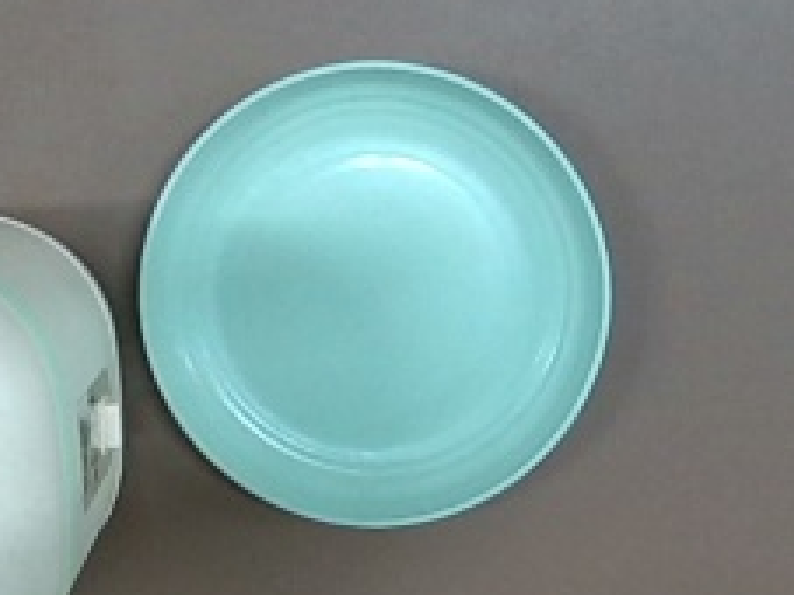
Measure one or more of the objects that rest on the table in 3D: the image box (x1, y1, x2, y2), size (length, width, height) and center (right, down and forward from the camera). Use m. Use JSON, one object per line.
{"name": "turquoise plate", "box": [140, 60, 612, 528], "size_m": [0.194, 0.193, 0.018], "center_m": [-0.009, 0.000, 0.583]}

